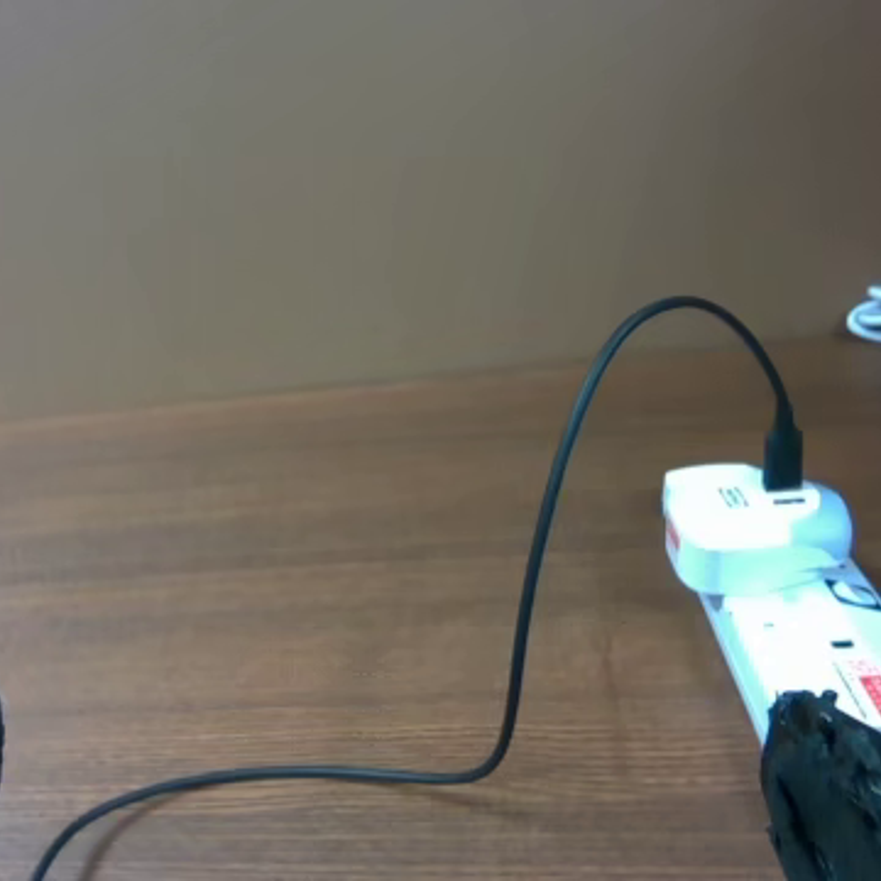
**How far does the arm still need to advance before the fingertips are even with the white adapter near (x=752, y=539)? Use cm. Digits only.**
20.2

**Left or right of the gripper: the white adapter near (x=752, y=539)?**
right

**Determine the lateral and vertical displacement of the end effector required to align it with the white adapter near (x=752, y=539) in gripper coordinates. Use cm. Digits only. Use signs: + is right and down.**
14.7, 9.8

